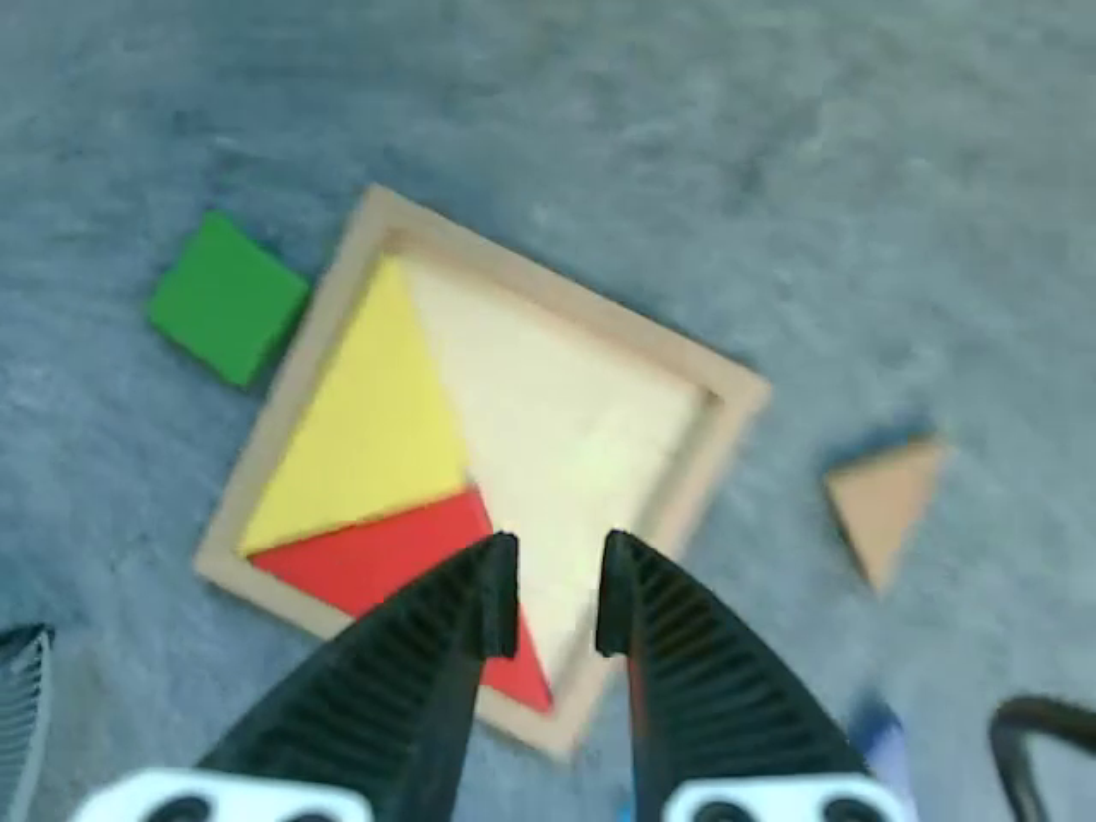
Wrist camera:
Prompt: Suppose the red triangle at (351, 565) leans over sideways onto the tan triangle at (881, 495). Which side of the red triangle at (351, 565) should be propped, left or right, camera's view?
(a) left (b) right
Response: b

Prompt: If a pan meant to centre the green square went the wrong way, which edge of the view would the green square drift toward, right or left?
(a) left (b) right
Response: a

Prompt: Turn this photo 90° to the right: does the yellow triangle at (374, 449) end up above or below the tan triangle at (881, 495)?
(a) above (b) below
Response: a

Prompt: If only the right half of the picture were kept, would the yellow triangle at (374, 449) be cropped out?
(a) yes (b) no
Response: a

